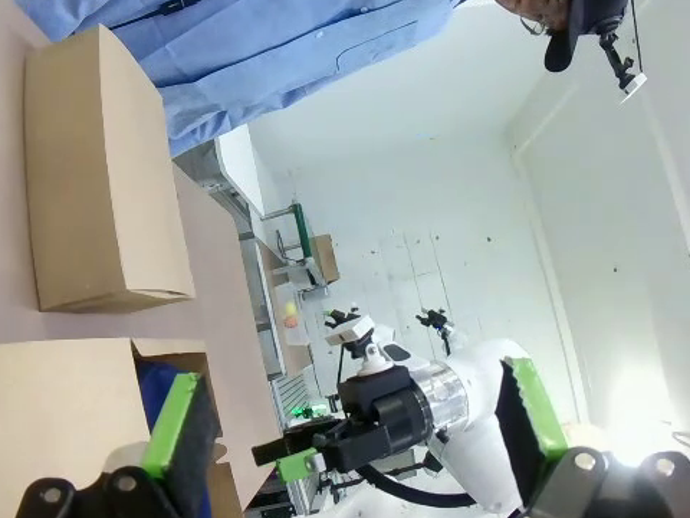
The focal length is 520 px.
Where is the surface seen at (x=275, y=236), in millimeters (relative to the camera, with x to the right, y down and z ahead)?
(-315, -100, 2344)

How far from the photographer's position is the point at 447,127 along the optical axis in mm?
3462

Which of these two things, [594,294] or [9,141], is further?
[594,294]

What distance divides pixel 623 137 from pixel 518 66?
2.793 feet

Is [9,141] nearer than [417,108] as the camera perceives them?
Yes

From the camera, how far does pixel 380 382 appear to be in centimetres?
51.8

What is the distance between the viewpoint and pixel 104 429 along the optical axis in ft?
1.007

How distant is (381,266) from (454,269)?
0.503 metres

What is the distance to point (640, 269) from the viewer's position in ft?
7.748

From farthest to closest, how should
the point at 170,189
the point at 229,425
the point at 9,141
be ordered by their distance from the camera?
the point at 229,425 → the point at 170,189 → the point at 9,141

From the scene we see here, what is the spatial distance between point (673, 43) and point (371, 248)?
2349 millimetres

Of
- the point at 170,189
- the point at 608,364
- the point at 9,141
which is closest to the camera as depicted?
the point at 9,141

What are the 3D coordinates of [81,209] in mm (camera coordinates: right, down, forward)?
(-207, -37, 374)

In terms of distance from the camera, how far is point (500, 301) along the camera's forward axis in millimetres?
3458

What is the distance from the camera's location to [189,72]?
64.1 cm

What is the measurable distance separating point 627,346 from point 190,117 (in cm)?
269.3

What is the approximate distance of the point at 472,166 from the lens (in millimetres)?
3621

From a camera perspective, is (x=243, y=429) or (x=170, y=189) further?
(x=243, y=429)

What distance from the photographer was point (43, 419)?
0.259 meters

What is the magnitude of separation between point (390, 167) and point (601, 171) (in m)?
1.555

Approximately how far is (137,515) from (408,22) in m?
0.728

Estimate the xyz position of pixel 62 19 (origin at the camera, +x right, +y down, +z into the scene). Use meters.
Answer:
(-0.304, -0.253, 0.461)

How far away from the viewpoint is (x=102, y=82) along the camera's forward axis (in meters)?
0.385
